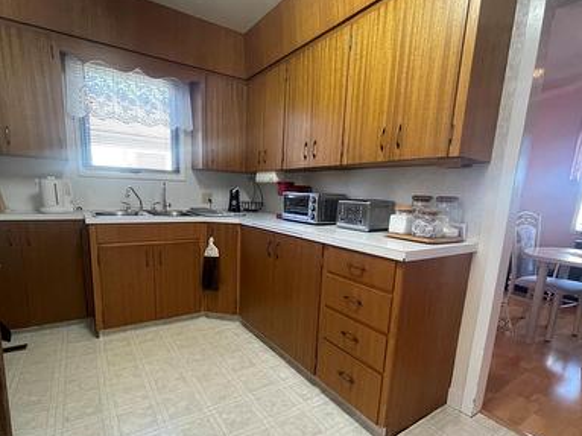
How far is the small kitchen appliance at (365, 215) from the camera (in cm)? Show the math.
Edge pixels: (336, 211), (394, 212)
True size: about 35.7 cm
Size in pixels = sqrt((394 - 336)^2 + (212 - 211)^2) = 58 px
Focal length: about 310 px
Depth = focal length * true size / size in pixels = 310 * 35.7 / 58 = 190.8 cm
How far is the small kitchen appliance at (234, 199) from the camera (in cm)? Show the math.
Edge pixels: (235, 187), (235, 212)
True size: about 25.6 cm
Size in pixels = 212 - 187 = 25 px
Depth = focal length * true size / size in pixels = 310 * 25.6 / 25 = 317.4 cm
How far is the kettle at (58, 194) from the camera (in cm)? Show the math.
Edge pixels: (54, 176), (54, 213)
True size: about 29.6 cm
Size in pixels = 213 - 176 = 37 px
Depth = focal length * true size / size in pixels = 310 * 29.6 / 37 = 248.0 cm
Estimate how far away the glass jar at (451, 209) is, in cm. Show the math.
Edge pixels: (451, 195), (452, 223)
True size: about 15.5 cm
Size in pixels = sqrt((452 - 451)^2 + (223 - 195)^2) = 28 px
Depth = focal length * true size / size in pixels = 310 * 15.5 / 28 = 171.6 cm
